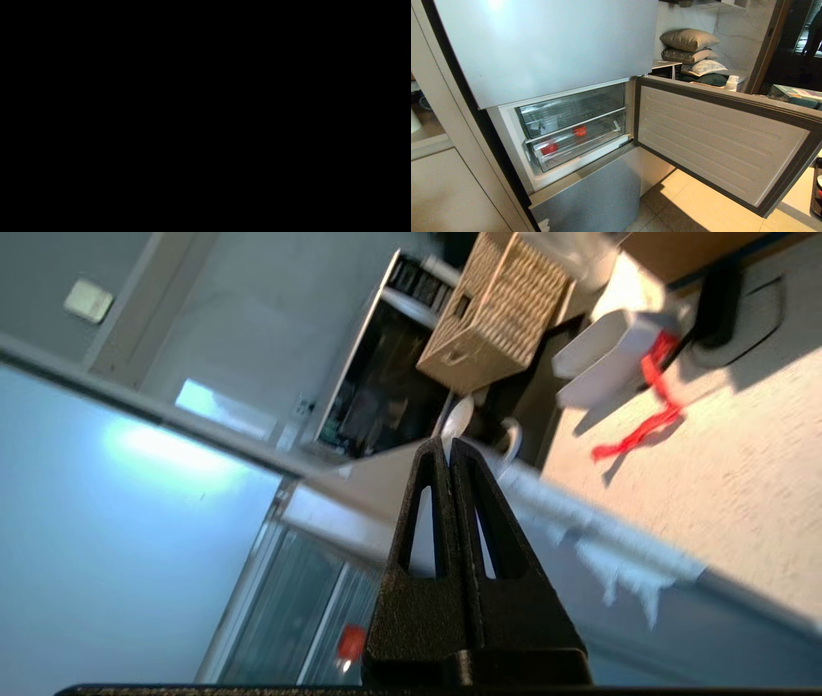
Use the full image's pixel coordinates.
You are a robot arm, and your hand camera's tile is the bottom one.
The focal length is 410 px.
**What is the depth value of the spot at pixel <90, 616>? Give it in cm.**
Looks like 59.7 centimeters.

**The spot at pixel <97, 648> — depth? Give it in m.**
0.599 meters, roughly.

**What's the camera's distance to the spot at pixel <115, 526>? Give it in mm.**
611 millimeters, roughly.

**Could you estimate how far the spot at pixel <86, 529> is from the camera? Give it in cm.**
The spot at pixel <86, 529> sits about 59.9 centimeters away.

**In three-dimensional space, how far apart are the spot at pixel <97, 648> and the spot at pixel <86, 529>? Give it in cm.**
Roughly 17.5 centimeters.

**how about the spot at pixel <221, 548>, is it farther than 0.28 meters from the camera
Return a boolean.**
true

